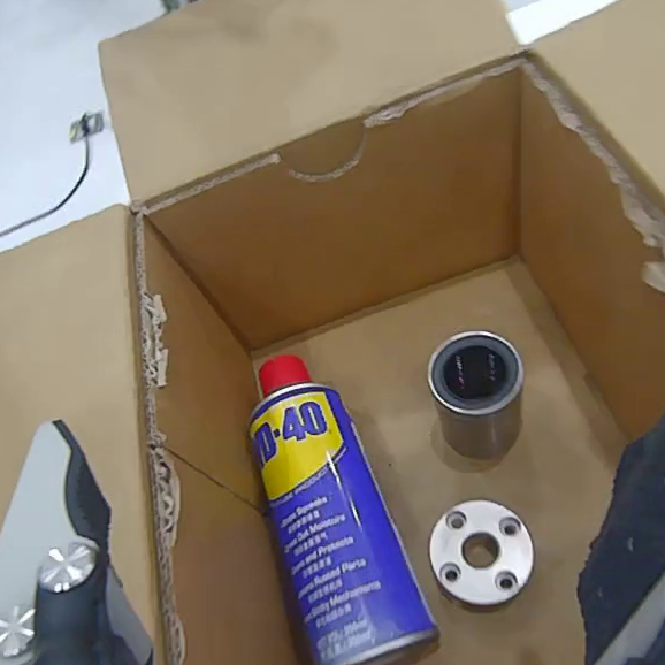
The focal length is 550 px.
**Which side edge of the image does the metal cylinder near (475,373) fail to be nearer to than the red cap near (285,368), left or right?**
left

**In a left-right mirrored copy of the photo, which side of the red cap near (285,368) is the metal cylinder near (475,373) on, right or left?**
left

